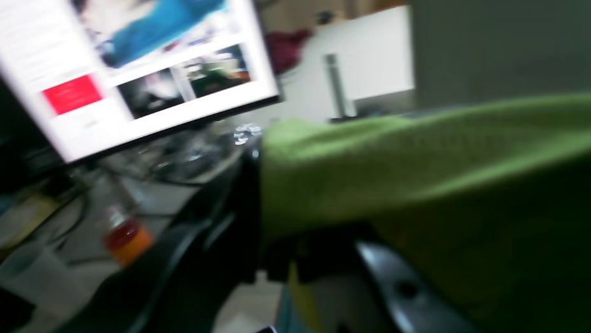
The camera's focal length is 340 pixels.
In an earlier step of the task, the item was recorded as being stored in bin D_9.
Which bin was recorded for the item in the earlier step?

Bin D_9.

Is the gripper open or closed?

The image is too dark and blurred to determine whether the gripper is open or closed.

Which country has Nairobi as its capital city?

Nairobi is the capital city of Kenya.

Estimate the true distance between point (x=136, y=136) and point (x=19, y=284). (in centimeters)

27.4

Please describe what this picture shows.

The picture is a blurry, tilted view of a cluttered desk with a lit screen, an orange object, and a green cloth-like item in front of dark shapes.

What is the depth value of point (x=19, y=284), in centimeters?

46.4

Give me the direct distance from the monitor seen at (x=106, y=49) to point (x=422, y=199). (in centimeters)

52.9

